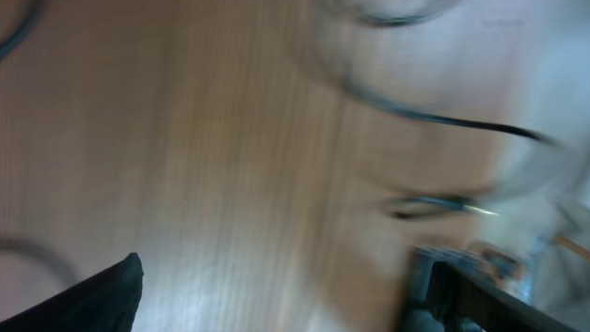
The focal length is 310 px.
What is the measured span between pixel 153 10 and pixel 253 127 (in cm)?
11.3

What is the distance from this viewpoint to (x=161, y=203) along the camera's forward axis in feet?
0.834

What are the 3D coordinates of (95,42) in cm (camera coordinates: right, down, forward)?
(-14.9, -9.2, 22.2)

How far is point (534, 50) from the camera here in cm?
26.4

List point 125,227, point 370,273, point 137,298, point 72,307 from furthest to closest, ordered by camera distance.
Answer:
point 370,273, point 125,227, point 137,298, point 72,307

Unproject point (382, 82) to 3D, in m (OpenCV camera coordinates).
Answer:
(0.073, -0.070, 0.254)

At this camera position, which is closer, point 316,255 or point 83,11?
point 83,11

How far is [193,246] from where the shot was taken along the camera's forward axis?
0.872 feet

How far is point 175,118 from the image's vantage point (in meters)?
0.241

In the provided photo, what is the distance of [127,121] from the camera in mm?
237

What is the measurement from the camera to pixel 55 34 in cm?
21.8

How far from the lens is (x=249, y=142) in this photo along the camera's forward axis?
25.2 centimetres

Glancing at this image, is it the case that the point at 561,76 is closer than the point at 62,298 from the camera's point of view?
No

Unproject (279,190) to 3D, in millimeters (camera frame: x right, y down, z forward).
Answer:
(-13, 21, 264)

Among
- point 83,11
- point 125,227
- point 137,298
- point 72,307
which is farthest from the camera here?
point 125,227

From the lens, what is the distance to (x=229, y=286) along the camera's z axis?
0.278 m

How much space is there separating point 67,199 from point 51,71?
0.333 ft

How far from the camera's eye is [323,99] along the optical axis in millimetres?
251

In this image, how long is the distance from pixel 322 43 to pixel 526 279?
317 millimetres

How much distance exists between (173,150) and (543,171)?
339 mm

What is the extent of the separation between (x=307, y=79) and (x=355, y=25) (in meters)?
0.056

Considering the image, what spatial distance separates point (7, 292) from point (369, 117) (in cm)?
34.3
